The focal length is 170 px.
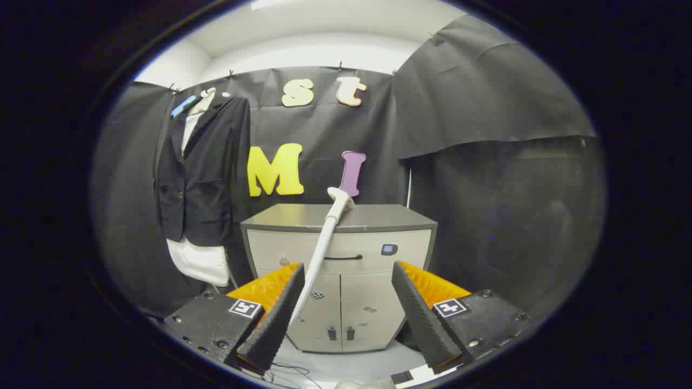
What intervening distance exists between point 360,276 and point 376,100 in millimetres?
1071

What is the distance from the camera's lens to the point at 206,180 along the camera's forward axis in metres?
0.410

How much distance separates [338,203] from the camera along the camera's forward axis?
483 mm

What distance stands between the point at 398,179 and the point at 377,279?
0.661 m

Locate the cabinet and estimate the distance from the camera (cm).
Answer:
(338,269), 43.0 cm

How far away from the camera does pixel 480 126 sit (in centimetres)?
35.0

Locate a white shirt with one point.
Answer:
(197, 262)

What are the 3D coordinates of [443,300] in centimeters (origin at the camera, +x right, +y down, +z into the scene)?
(5.6, 7.2, 7.5)

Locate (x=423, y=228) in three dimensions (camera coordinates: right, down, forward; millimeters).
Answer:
(194, 99, 432)

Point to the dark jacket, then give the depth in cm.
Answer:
[203, 173], 40.9 cm

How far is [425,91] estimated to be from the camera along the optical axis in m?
0.578

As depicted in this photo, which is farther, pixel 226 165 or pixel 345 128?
pixel 345 128

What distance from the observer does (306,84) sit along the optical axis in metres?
0.869

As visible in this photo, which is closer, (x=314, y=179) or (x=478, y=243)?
(x=478, y=243)

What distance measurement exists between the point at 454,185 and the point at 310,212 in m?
0.544

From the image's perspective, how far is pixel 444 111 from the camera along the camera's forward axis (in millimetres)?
491

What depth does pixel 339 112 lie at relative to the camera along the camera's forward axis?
90.5cm

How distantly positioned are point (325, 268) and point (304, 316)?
0.274 meters

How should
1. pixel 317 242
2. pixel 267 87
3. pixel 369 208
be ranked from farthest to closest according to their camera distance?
pixel 267 87, pixel 369 208, pixel 317 242

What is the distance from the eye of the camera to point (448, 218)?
0.623m

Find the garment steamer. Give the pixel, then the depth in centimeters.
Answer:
(324, 248), 36.1 centimeters
